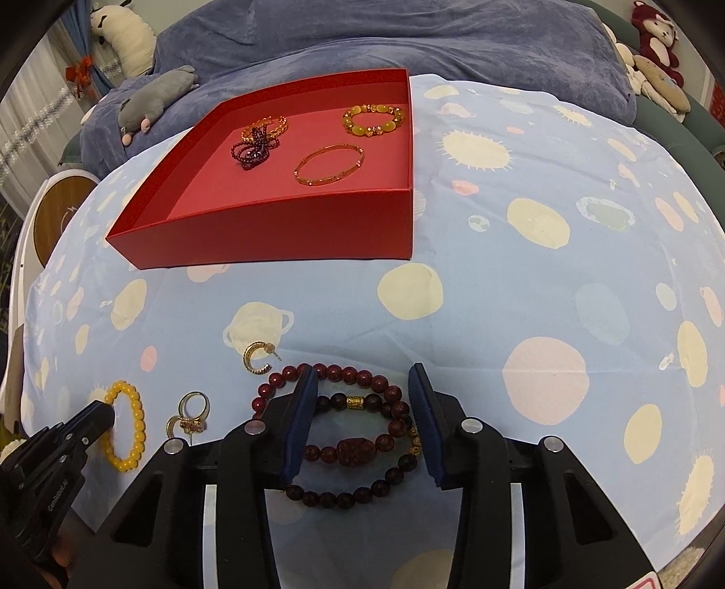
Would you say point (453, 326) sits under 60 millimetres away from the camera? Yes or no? no
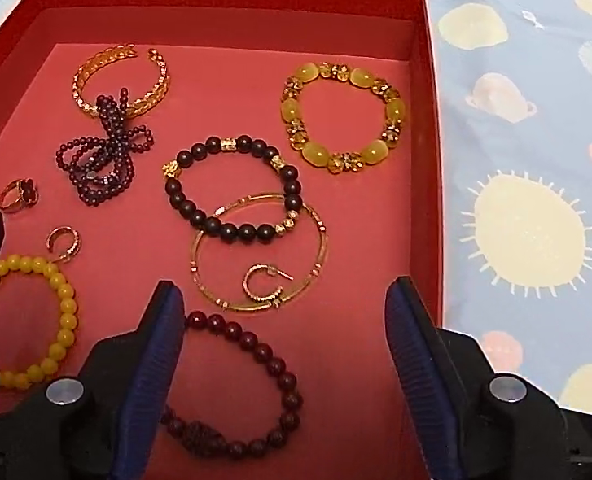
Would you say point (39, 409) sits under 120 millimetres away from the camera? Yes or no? yes
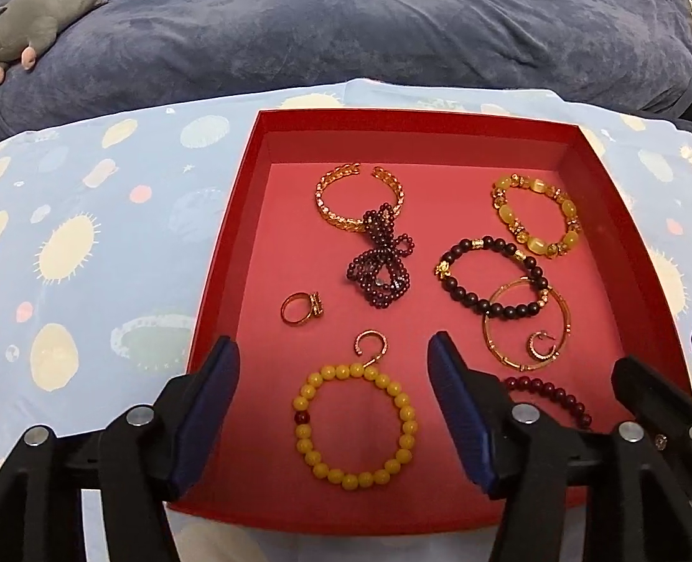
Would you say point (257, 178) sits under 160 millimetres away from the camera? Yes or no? no
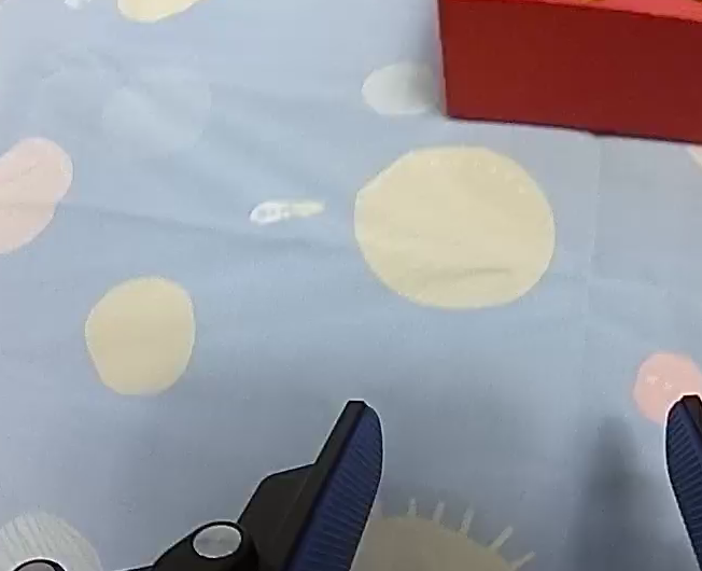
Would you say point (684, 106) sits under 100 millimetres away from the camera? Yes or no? no
